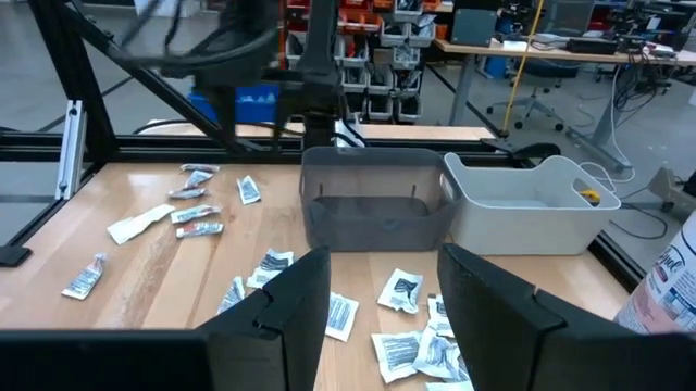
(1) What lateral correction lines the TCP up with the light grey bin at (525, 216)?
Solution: right by 199 mm
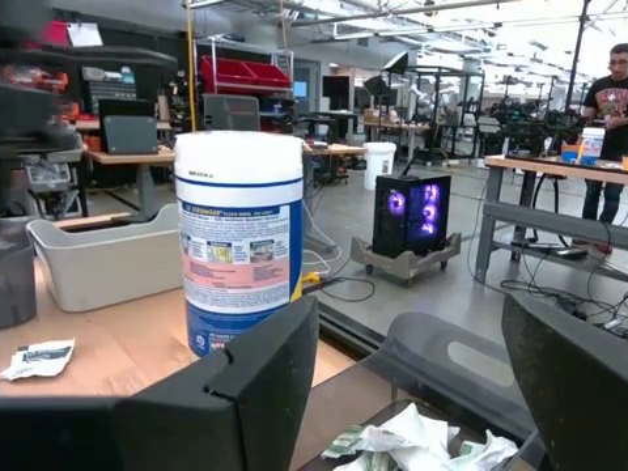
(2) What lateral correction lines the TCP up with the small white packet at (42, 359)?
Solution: left by 321 mm
